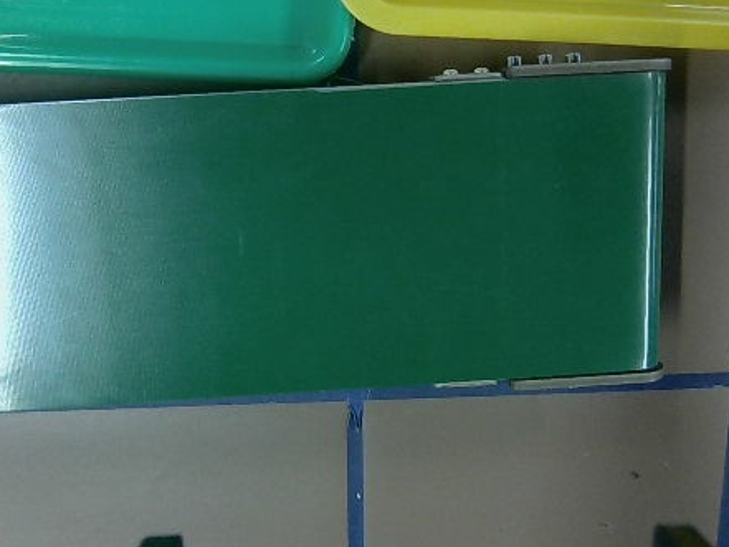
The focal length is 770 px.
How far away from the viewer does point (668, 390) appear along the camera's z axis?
18.64 inches

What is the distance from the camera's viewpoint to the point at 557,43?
422 millimetres

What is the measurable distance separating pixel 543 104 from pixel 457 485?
0.24m

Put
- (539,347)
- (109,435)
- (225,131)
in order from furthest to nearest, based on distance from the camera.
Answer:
(109,435) > (539,347) > (225,131)

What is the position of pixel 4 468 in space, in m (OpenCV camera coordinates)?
(-0.219, 0.118, 0.465)

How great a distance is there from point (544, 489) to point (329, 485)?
13.5 cm

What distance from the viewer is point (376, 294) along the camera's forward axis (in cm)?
37.9

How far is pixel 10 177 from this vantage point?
361 mm

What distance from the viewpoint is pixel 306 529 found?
483 millimetres

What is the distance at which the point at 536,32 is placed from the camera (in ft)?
1.30

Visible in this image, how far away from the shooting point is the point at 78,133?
0.36m

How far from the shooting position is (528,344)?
386 mm

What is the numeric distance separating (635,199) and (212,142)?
0.673 ft

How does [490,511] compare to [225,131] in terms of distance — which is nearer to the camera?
[225,131]

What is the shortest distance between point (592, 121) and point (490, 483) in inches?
9.29

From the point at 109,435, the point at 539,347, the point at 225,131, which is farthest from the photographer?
the point at 109,435

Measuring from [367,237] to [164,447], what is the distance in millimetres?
197

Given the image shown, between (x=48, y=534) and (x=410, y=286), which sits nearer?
(x=410, y=286)

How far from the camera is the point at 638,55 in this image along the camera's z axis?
425mm

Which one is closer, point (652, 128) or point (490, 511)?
point (652, 128)

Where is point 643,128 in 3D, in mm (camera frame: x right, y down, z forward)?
(133, -69, 368)

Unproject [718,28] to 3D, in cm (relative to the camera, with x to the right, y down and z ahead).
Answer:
(18.3, -12.6, 39.8)

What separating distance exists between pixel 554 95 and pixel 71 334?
260mm
